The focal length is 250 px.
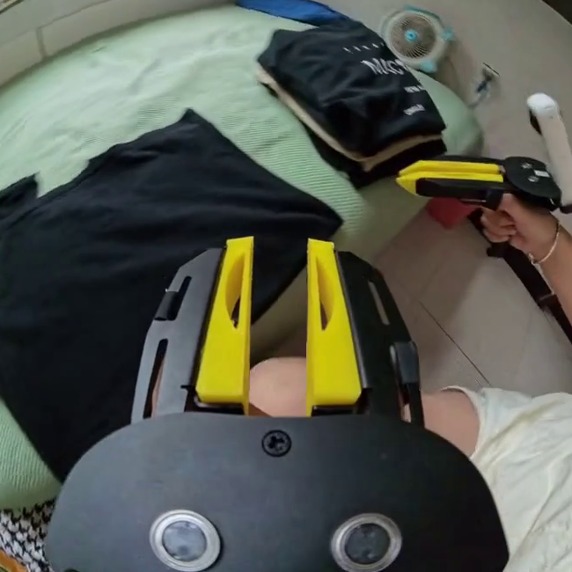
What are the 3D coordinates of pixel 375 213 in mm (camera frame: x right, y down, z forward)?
(198, -156, 507)

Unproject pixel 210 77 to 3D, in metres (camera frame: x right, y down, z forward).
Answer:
(-0.242, -0.658, 0.585)

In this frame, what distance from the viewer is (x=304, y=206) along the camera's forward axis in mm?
456

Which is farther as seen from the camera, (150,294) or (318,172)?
(318,172)

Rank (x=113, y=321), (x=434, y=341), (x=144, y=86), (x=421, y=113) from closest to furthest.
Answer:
(x=113, y=321) → (x=421, y=113) → (x=144, y=86) → (x=434, y=341)

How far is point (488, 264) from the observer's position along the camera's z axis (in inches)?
53.00

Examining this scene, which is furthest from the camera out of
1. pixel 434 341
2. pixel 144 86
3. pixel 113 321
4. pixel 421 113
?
pixel 434 341

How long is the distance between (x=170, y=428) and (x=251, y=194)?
0.44m

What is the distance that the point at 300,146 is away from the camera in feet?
1.68

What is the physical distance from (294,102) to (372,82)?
0.20m

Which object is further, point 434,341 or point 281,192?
point 434,341

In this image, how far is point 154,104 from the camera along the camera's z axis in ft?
1.67

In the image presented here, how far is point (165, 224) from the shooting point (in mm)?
390

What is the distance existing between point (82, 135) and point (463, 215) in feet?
5.78

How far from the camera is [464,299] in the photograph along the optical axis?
4.024ft

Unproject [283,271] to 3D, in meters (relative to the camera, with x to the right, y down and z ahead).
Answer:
(-0.004, -0.025, 0.417)

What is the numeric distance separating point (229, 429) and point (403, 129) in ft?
1.75

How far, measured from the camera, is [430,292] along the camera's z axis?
1.22 metres

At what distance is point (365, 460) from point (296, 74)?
65.2cm

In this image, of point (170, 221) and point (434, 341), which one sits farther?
point (434, 341)

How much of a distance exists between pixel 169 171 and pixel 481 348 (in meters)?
1.65

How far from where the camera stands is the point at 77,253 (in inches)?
13.81

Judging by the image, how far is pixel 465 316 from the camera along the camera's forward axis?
119.2 cm
